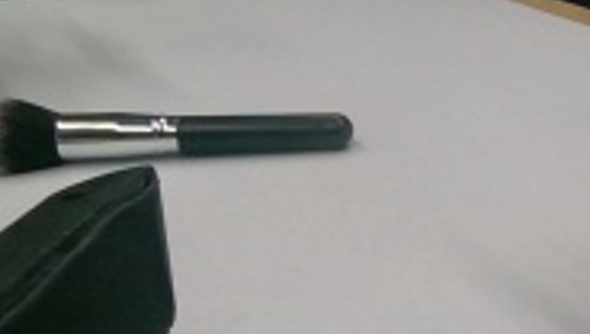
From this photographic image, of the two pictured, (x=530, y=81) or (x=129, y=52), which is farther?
(x=129, y=52)

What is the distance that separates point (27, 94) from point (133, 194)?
1.153 feet

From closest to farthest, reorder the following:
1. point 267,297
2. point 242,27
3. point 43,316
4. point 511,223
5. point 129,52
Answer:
point 43,316, point 267,297, point 511,223, point 129,52, point 242,27

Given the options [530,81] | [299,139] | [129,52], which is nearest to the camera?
[299,139]

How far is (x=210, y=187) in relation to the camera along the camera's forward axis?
12.22 inches

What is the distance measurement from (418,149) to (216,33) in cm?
22.1

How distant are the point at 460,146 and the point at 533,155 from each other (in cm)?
3.6

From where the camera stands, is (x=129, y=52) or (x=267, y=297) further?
(x=129, y=52)

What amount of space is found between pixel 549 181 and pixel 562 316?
9.4 centimetres

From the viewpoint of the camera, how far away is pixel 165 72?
1.448 feet

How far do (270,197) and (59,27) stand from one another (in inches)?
11.56

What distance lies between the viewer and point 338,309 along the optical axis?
0.232m

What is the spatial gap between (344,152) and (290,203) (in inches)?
2.03

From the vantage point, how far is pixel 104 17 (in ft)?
1.789

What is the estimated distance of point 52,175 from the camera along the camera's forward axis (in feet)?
1.075

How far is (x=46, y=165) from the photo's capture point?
33.3 cm

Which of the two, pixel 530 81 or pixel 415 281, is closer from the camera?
pixel 415 281

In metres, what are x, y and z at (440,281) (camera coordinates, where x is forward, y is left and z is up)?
(0.241, -0.051, -0.040)

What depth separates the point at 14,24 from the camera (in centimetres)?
53.9

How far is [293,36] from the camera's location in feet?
1.625

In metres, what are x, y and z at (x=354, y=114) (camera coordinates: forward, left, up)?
(0.372, -0.032, 0.028)

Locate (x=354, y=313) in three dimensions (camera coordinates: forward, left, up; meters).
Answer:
(0.230, -0.020, -0.047)

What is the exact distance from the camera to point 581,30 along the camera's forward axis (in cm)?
49.8
